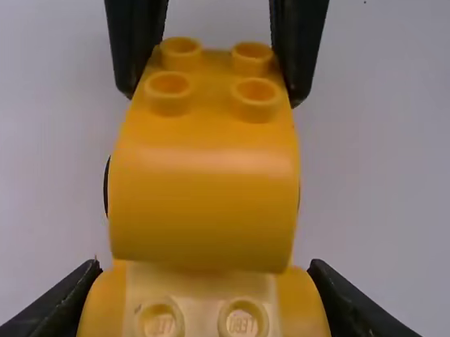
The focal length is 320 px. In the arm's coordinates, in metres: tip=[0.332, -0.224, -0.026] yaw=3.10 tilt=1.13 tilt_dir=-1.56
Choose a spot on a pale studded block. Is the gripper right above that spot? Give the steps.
Pale studded block: at (203, 323)
Spot straight below the gripper: (199, 279)
Error right in the image ≈ 0.004 m
Error up in the image ≈ -0.018 m
Image right, in the arm's axes = (cos(yaw), sin(yaw)) = (cos(3.10), sin(3.10)) = (-0.999, 0.042)
Image up, in the arm's axes = (-sin(yaw), cos(yaw)) = (-0.042, -0.999)
Move = error right × image right + error up × image up = 0.004 × (-0.999, 0.042) + (-0.018) × (-0.042, -0.999) = (-0.003, 0.018) m
New position = tip + move = (0.332, -0.224) + (-0.003, 0.018) = (0.329, -0.206) m
Distance to move = √((-0.003)² + 0.018²) = 0.018 m
Lined up (within 0.02 m)? 0.018 < 0.02, so yes
